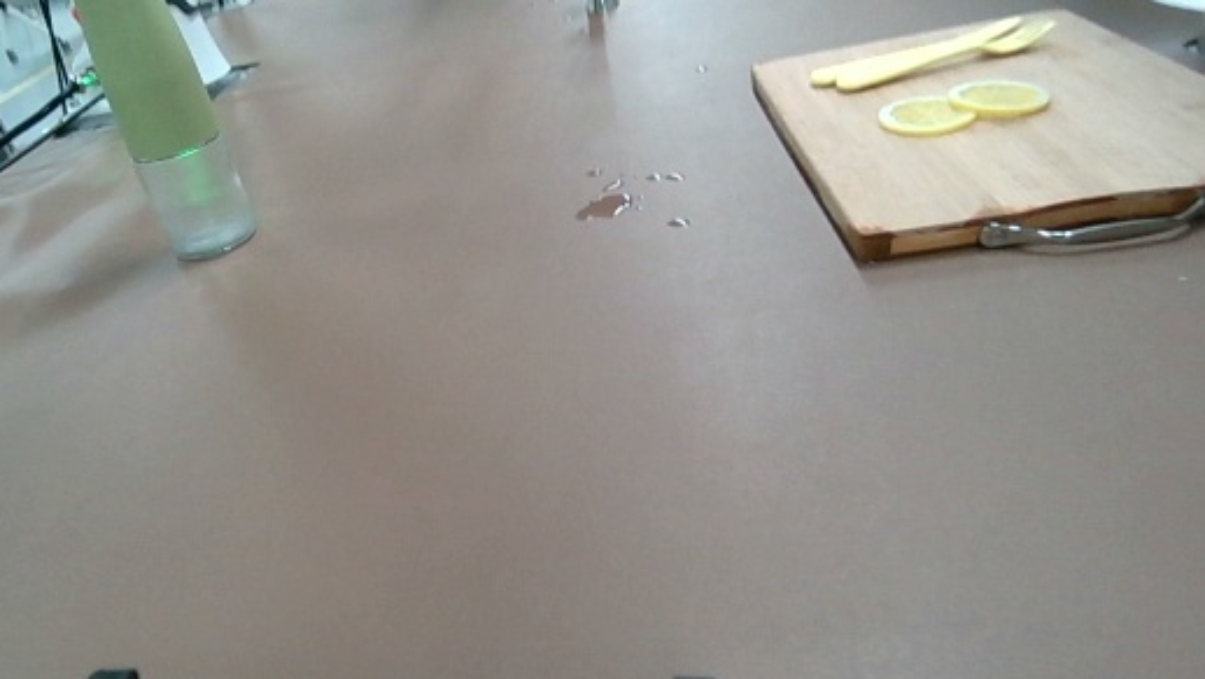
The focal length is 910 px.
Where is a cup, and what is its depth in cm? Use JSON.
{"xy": [196, 194], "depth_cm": 67.7}
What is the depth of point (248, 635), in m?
0.35
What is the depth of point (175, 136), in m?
0.65
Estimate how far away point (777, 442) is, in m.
0.38
